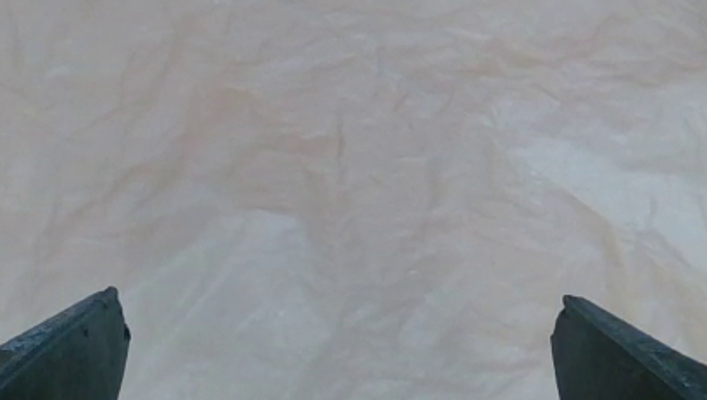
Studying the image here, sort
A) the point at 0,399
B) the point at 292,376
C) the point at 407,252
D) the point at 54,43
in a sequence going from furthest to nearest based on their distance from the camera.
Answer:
1. the point at 54,43
2. the point at 407,252
3. the point at 292,376
4. the point at 0,399

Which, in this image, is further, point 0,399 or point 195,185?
point 195,185

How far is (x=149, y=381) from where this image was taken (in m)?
0.362

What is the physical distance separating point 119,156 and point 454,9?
0.740 ft

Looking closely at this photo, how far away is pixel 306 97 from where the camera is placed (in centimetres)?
44.1

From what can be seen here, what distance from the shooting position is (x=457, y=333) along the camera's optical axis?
393 millimetres

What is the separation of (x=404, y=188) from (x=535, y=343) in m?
0.111

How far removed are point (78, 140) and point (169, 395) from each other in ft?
0.499

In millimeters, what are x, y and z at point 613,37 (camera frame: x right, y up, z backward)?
(164, 103, -474)

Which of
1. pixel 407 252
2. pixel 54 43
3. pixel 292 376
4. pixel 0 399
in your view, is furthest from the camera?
pixel 54 43

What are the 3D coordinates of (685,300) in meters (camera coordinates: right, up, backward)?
(0.184, -0.056, -0.411)

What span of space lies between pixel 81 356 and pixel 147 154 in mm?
304

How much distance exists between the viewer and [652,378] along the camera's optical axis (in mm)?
102

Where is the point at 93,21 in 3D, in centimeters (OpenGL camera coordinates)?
(-15.5, 10.6, -44.6)

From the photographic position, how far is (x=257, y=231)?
0.402 meters

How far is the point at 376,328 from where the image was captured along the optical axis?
1.279 ft

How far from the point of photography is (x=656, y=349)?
11.3 centimetres

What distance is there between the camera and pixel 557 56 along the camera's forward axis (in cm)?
46.6

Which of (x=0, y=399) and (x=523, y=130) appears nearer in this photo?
(x=0, y=399)

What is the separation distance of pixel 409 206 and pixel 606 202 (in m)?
0.115

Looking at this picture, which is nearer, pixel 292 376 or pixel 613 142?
pixel 292 376

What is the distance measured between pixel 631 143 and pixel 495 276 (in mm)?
119

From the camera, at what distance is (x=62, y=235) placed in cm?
38.7
